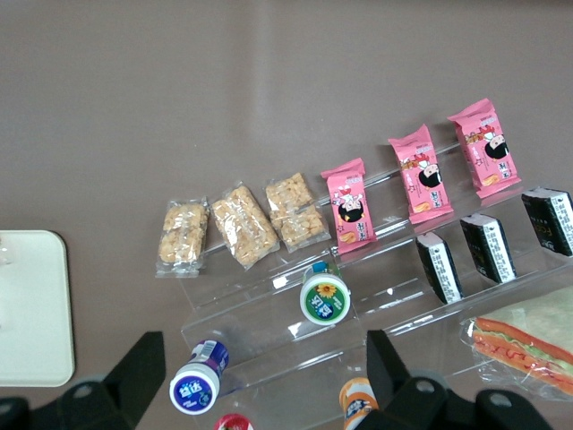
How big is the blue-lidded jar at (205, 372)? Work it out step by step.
Physical size ≈ 9.5 cm
Opposite edges: (179, 411), (224, 346)
Size in pixels = √((224 − 179)² + (411 − 346)²) = 79 px
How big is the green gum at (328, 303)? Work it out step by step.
Physical size ≈ 6.2 cm
Opposite edges: (304, 277), (342, 319)
Size in pixels = √((342 − 304)² + (319 − 277)²) = 57 px
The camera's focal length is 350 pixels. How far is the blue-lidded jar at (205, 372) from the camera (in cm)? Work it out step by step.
Distance = focal length × physical size / size in pixels = 350 × 9.5 / 79 = 42.1 cm
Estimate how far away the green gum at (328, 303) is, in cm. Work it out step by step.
Distance = focal length × physical size / size in pixels = 350 × 6.2 / 57 = 38.1 cm
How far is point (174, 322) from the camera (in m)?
0.564
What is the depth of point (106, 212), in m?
0.551
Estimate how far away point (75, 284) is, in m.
0.565
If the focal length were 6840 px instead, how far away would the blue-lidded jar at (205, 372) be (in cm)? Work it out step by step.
Distance = focal length × physical size / size in pixels = 6840 × 9.5 / 79 = 822.5 cm
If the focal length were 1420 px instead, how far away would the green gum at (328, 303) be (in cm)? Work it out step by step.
Distance = focal length × physical size / size in pixels = 1420 × 6.2 / 57 = 154.5 cm
